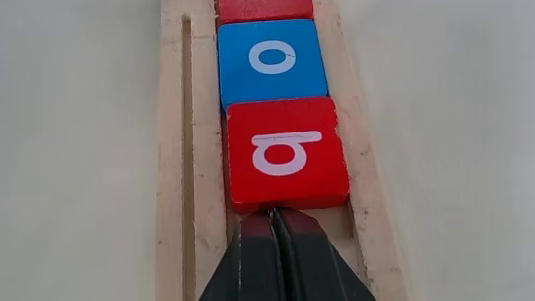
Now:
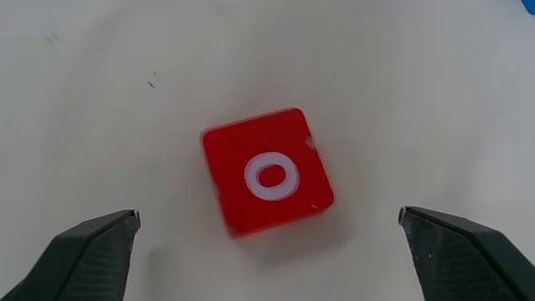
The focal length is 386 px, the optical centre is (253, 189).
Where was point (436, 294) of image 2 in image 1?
on the gripper
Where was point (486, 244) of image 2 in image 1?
on the gripper
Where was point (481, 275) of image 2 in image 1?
on the gripper
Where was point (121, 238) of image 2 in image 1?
on the gripper
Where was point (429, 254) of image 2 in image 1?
on the gripper
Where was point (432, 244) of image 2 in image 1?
on the gripper
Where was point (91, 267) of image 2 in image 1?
on the gripper
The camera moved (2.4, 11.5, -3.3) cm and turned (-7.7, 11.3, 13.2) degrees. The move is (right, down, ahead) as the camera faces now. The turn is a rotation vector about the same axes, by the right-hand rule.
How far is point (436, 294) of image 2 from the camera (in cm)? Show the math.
Same point in image 1: it moves with the camera, so can't triangulate
Estimated depth: about 8.6 cm
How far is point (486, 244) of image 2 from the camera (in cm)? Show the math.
Same point in image 1: it moves with the camera, so can't triangulate
Estimated depth: about 7.0 cm
